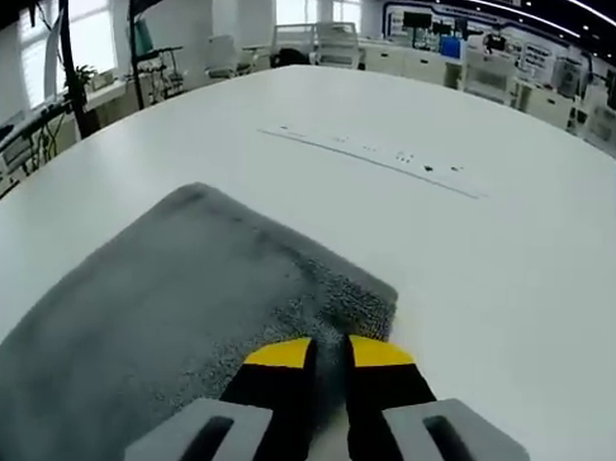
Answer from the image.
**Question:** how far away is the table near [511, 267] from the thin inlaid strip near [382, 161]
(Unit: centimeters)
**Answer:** About 17.5 centimeters apart.

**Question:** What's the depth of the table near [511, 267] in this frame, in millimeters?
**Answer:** Estimated at 160 millimeters.

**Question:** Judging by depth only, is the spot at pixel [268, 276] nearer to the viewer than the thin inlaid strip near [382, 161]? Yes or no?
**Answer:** yes

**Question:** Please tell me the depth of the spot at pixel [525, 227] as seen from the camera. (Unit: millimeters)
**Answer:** Approximately 191 millimeters.

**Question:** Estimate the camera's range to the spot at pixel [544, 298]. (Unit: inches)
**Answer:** Somewhere near 5.3 inches.

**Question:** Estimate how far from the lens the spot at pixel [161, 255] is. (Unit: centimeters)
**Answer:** Close to 15.8 centimeters.

